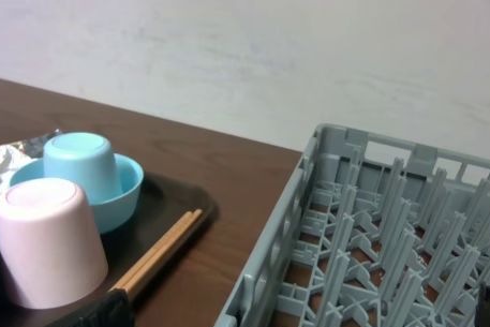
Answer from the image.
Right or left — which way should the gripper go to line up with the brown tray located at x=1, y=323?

Left

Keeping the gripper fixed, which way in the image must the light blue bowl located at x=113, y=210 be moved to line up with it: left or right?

Right

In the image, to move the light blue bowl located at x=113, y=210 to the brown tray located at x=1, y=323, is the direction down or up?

Down

